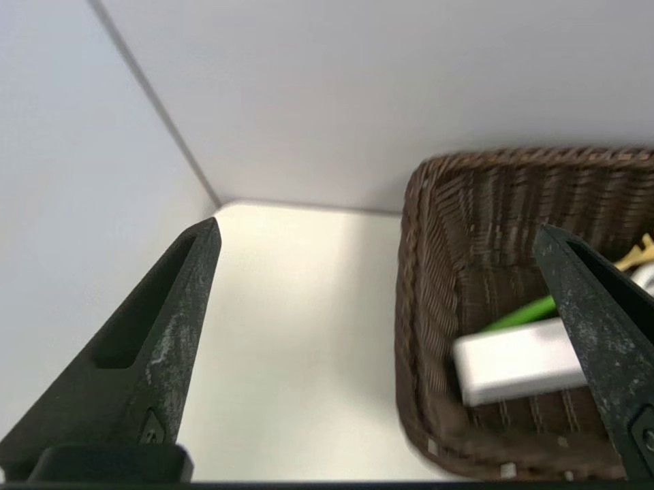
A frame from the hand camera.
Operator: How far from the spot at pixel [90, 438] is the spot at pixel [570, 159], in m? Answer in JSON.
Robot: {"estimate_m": 0.286}
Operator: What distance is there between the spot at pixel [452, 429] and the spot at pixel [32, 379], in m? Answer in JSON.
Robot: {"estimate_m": 0.255}
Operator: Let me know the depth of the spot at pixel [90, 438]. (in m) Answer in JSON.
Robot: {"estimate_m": 0.063}
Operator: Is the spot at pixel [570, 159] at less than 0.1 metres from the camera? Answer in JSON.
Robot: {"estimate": false}
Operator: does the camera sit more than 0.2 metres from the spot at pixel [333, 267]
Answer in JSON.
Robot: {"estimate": true}
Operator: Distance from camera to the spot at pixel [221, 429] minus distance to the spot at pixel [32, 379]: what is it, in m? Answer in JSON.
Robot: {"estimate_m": 0.044}
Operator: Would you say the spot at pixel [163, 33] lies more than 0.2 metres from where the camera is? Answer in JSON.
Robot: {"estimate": true}
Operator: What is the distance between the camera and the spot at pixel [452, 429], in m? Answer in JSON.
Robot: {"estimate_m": 0.207}
